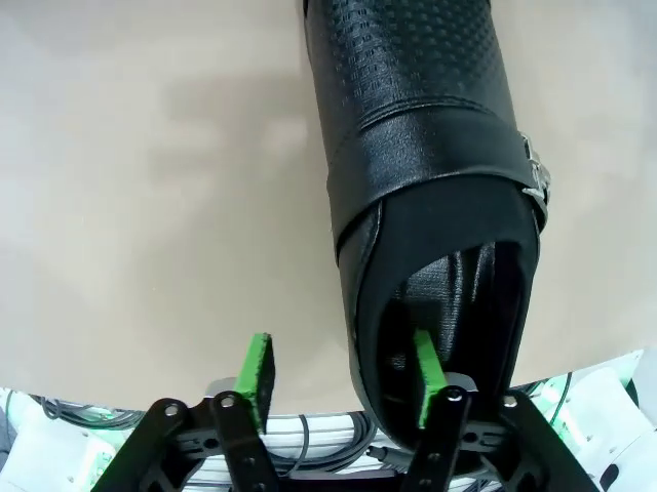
Query: Measured from the camera, is pixel x=168, y=352 farther than pixel x=26, y=135? Write 1 for yes and 0 for no.
Result: 1
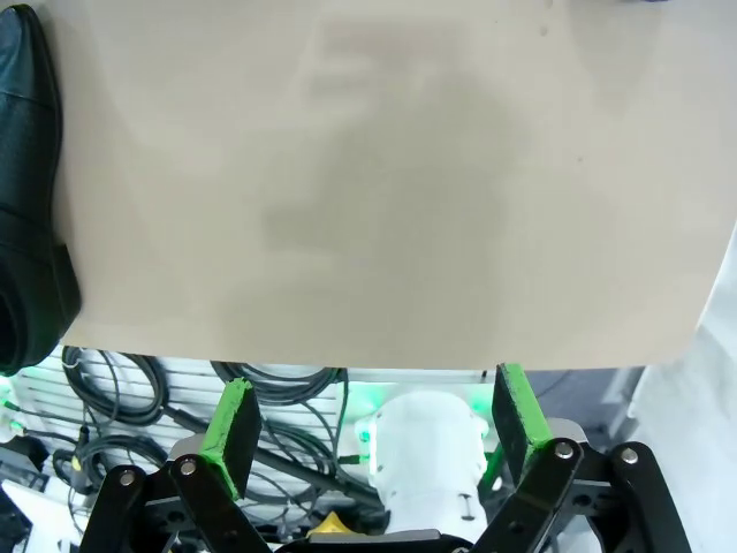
Query: Measured from the camera, is pixel x=713, y=406 farther than pixel x=337, y=29? Write 1 for yes and 0 for no.
Result: 1
